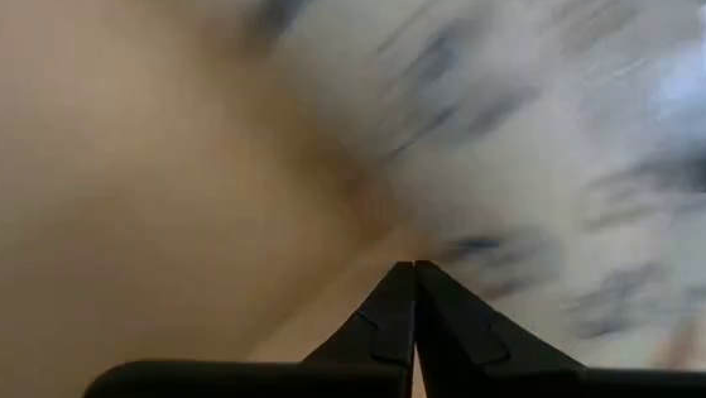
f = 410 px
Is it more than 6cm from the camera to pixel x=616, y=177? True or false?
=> true
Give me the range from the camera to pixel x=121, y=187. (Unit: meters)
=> 0.081
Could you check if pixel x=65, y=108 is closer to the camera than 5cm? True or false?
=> false
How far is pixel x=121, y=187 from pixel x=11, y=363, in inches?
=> 1.4
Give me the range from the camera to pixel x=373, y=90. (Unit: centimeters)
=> 10.3
